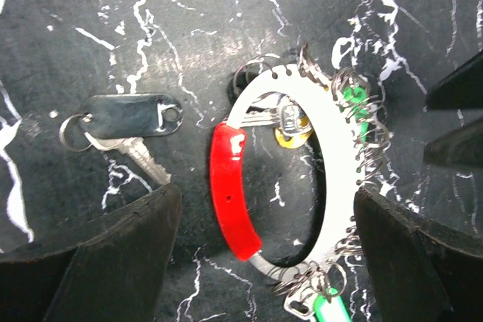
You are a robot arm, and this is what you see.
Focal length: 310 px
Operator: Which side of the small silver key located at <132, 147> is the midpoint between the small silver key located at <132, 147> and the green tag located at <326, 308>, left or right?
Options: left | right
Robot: right
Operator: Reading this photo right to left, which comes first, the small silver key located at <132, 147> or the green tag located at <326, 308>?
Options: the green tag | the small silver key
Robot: the green tag
